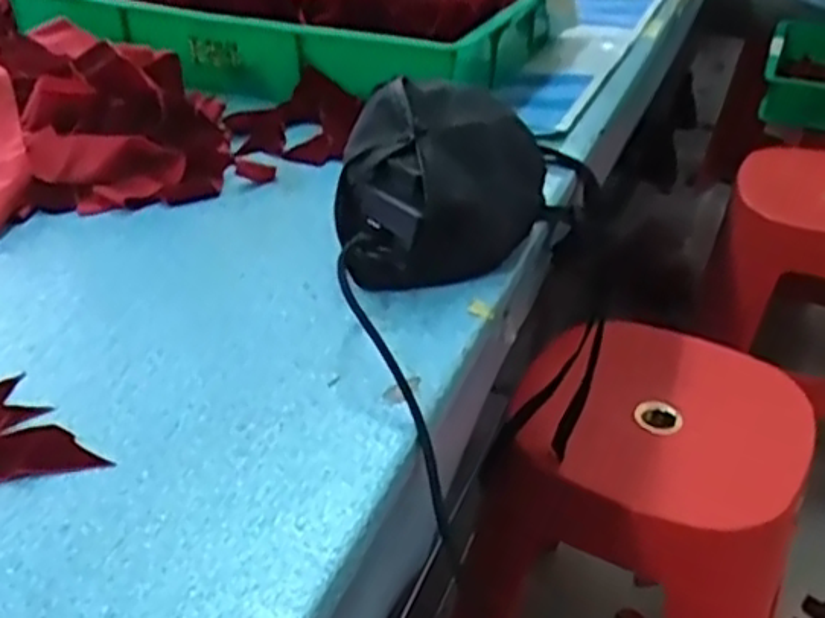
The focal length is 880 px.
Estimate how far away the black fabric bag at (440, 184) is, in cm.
64.7
